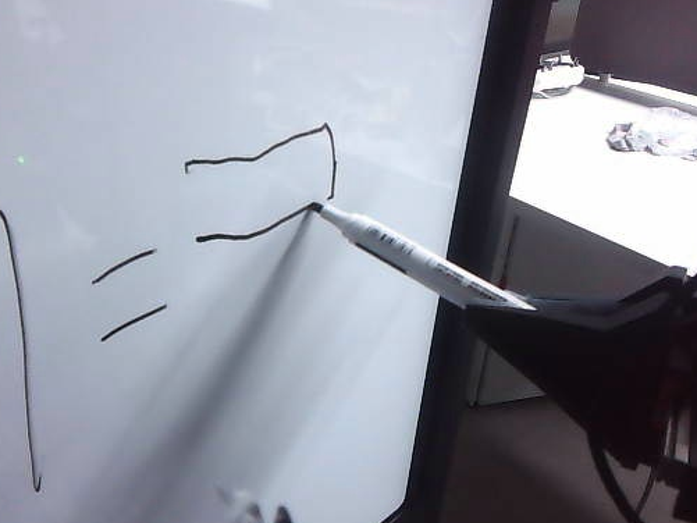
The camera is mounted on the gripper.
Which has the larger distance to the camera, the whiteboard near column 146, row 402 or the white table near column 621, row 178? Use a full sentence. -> Between the whiteboard near column 146, row 402 and the white table near column 621, row 178, the object deeper in the scene is the white table.
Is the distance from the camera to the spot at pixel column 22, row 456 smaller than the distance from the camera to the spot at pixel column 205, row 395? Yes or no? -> yes
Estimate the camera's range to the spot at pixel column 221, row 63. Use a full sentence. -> In this image, the depth of the spot at pixel column 221, row 63 is roughly 241 mm.
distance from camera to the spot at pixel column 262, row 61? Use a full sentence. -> The distance from the camera to the spot at pixel column 262, row 61 is 255 mm.
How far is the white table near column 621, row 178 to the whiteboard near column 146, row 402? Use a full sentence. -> The 3D distance between the white table near column 621, row 178 and the whiteboard near column 146, row 402 comes to 919 mm.
